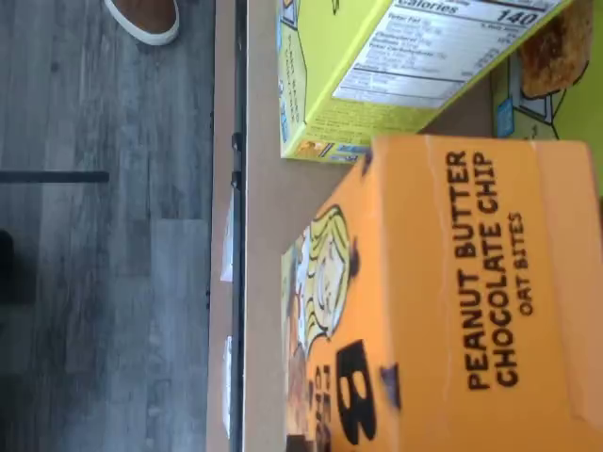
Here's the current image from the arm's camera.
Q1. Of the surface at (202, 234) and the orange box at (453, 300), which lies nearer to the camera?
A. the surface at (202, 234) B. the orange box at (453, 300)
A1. B

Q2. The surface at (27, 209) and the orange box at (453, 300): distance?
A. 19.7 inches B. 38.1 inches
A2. B

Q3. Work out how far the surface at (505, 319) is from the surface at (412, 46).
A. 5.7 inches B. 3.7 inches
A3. B

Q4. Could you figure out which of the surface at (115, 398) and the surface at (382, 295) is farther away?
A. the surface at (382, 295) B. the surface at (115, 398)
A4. B

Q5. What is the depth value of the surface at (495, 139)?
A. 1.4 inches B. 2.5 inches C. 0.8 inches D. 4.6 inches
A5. D

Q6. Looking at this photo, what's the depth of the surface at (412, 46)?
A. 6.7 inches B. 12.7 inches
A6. A

